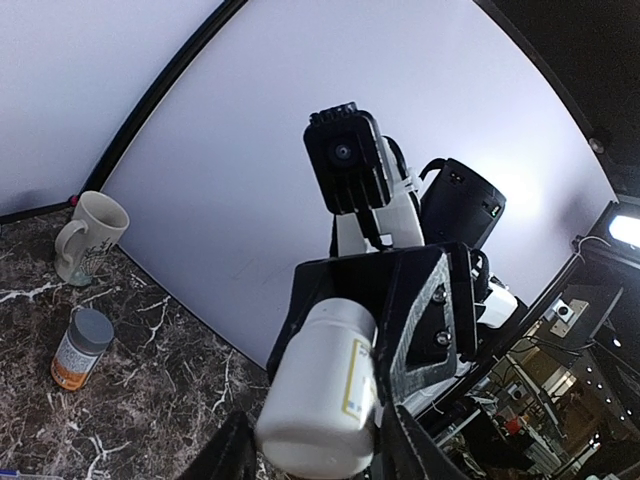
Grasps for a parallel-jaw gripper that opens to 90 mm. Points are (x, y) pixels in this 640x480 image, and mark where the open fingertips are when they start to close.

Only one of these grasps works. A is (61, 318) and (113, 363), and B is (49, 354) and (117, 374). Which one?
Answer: A

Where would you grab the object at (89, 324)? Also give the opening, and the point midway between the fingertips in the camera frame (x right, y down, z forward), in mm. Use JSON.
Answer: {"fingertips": [[60, 323], [111, 357]], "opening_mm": 73, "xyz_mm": [-265, 117, 332]}

